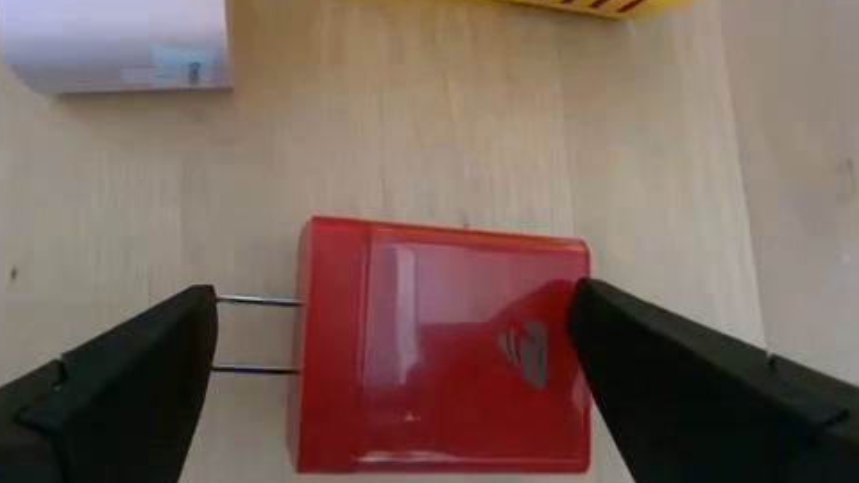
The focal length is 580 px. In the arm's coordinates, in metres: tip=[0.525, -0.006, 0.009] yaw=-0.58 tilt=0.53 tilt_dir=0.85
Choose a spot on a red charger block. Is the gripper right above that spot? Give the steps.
Red charger block: pixel (439, 387)
Spot straight below the gripper: (402, 309)
Error right in the picture ~ 0.005 m
Error up in the picture ~ -0.013 m
Picture right, in the arm's axes = (cos(yaw), sin(yaw)) = (cos(-0.58), sin(-0.58)) = (0.836, -0.548)
Picture up, in the arm's axes = (-sin(yaw), cos(yaw)) = (0.548, 0.836)
Move = error right * picture right + error up * picture up = 0.005 * (0.836, -0.548) + (-0.013) * (0.548, 0.836) = (-0.003, -0.014) m
New position = tip + move = (0.525, -0.006) + (-0.003, -0.014) = (0.522, -0.020) m
Distance to move = sqrt((-0.003)**2 + (-0.014)**2) = 0.014 m
Lined up (within 0.02 m)? 0.014 < 0.02, so yes
